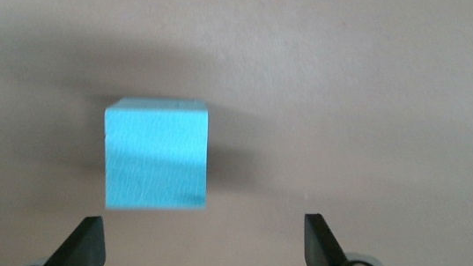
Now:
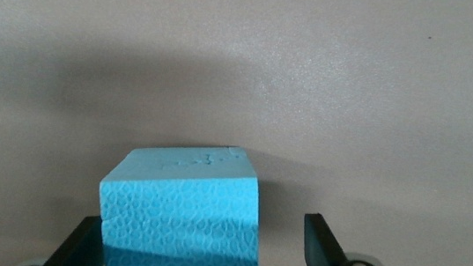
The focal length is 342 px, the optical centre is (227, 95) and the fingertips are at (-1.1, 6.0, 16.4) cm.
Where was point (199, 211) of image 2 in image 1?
[174, 130]
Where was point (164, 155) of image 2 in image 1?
[146, 101]
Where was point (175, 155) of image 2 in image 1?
[154, 102]
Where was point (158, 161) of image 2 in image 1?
[142, 104]
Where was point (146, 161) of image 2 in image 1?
[135, 103]
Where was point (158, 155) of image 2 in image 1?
[142, 101]
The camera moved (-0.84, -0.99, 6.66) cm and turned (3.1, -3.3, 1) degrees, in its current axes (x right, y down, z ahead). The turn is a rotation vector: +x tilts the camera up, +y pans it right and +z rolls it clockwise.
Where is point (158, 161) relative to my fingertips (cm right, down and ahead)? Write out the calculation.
In image 1: (142, 104)
Lens distortion: small
Corrected for the turn = (142, 104) rotated by (-3.1, 3.3, -1) degrees = (163, 124)
Parallax in y = 124 - 161 = -37 px
Pixels from centre = 124 - 95 = 29 px
Depth = (focal length × move down - pixels from centre × move ahead) / parallax = (342 × (-0.99) - 29 × 6.66) / (-37) = (-338.58 - 193.14) / (-37) = -531.72 / (-37) = 14.4 cm
Right of the camera = (x - centre x) × depth / focal length = (158 - 227) × 14.4 / 342 = -2.9 cm
Down from the camera = (y - centre y) × depth / focal length = (161 - 95) × 14.4 / 342 = 2.8 cm
From the fingertips = (right, down, depth) - fingertips = (-2.9, 2.8, 14.4) - (-1.1, 6.0, 16.4) = (-1.8, -3.2, -2.0) cm
Between the fingers? no
